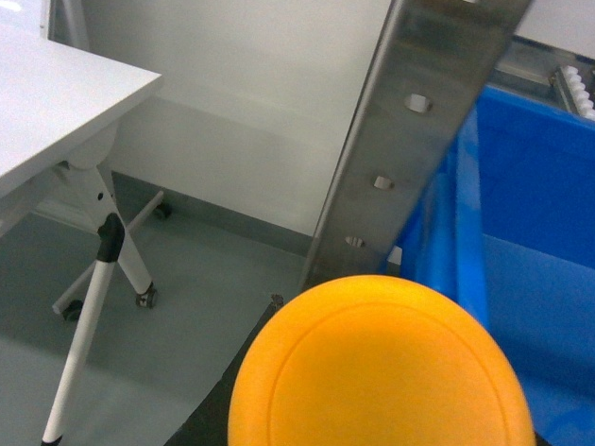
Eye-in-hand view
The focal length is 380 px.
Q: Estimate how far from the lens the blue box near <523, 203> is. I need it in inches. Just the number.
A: 15.4
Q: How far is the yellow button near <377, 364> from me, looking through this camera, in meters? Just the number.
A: 0.072
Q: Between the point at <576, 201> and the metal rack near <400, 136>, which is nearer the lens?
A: metal rack near <400, 136>
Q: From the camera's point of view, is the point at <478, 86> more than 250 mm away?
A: No.
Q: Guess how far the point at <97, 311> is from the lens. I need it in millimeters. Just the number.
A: 790
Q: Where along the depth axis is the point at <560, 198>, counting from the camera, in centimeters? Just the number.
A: 37.4
